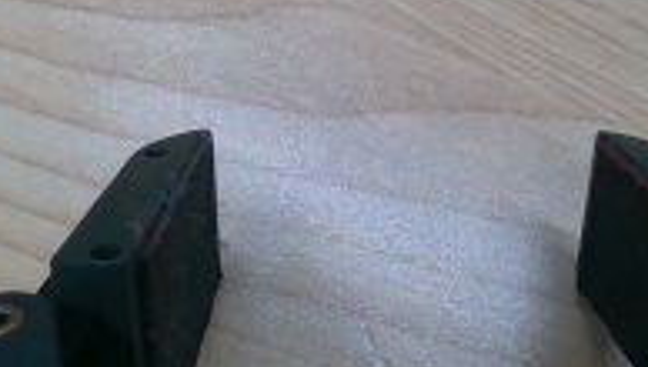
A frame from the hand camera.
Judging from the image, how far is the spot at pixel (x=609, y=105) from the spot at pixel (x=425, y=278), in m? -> roughly 0.047m
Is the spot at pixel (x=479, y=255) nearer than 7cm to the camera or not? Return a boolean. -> false
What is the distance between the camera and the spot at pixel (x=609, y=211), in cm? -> roughly 8.7cm
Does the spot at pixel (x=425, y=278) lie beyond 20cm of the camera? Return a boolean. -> false
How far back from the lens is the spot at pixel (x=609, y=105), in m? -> roughly 0.125m
